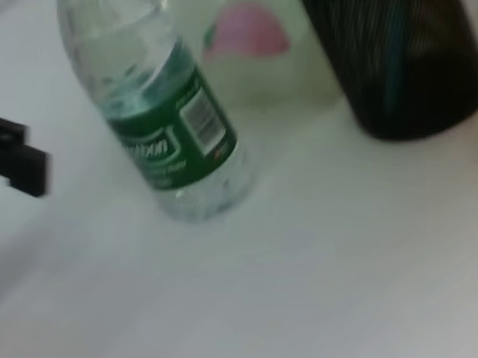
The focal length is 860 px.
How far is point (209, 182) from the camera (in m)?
0.476
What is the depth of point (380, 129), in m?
0.471
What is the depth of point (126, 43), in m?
0.436
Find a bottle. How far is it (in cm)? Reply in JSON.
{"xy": [132, 61], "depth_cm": 43.9}
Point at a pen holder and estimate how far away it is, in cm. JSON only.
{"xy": [390, 22], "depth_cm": 42.5}
